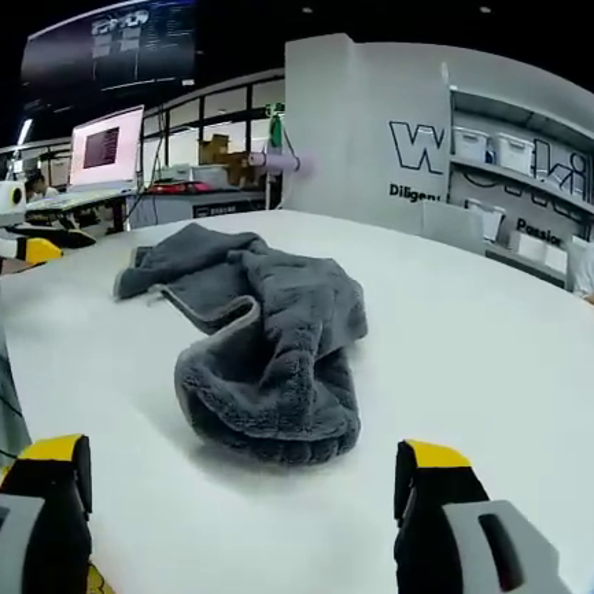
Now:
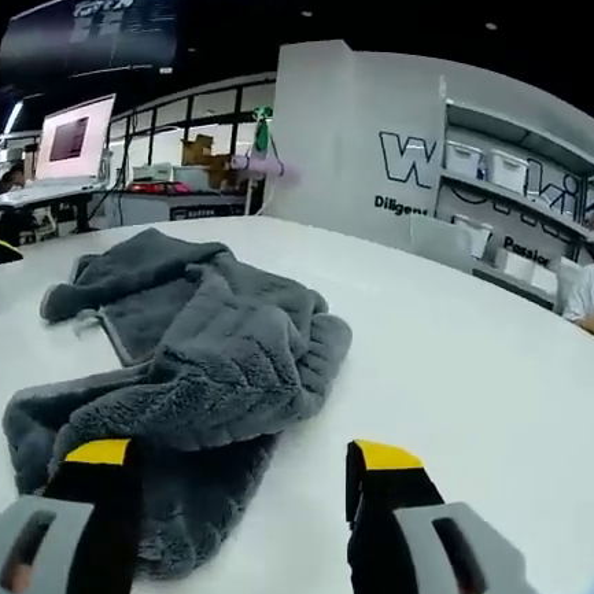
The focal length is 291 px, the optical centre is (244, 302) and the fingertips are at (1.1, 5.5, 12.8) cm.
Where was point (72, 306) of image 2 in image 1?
[141, 284]
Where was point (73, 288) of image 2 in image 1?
[139, 271]
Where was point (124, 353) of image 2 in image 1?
[195, 315]
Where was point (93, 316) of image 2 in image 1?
[160, 290]
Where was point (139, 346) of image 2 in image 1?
[206, 310]
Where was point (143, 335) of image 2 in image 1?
[207, 302]
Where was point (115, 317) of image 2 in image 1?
[178, 291]
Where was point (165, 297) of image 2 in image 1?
[214, 275]
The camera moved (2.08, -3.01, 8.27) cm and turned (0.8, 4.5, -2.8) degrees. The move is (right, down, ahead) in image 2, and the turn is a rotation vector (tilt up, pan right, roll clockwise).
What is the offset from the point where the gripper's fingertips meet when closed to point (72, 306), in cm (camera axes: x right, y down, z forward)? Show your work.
Same point in image 1: (141, 284)
Lens distortion: too large to triangulate
Estimated depth: about 28.8 cm
Right of the camera: about -19.6 cm
Down from the camera: about 0.4 cm
Offset = (right, down, depth) - fingertips = (-19.6, 0.4, 28.8) - (1.1, 5.5, 12.8) = (-20.7, -5.1, 16.0) cm
If I closed now, would that point be between the fingertips? no
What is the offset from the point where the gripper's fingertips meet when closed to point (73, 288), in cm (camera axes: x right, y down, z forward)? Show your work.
Same point in image 1: (139, 271)
Lens distortion: too large to triangulate
Estimated depth: about 28.7 cm
Right of the camera: about -19.4 cm
Down from the camera: about -1.6 cm
Offset = (right, down, depth) - fingertips = (-19.4, -1.6, 28.7) - (1.1, 5.5, 12.8) = (-20.5, -7.1, 15.9) cm
If I closed now, would that point be between the fingertips? no
